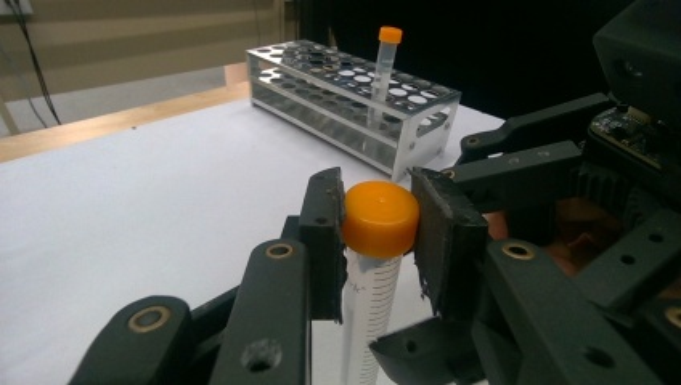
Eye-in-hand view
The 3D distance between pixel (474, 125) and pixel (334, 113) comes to 218 millimeters.
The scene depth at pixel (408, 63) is 1229 millimeters.
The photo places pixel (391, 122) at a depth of 347 millimeters.
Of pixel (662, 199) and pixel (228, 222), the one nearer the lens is pixel (662, 199).
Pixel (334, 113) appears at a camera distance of 377 millimeters.
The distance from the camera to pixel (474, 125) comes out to 481 millimeters.
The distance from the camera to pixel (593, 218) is 146 millimeters.
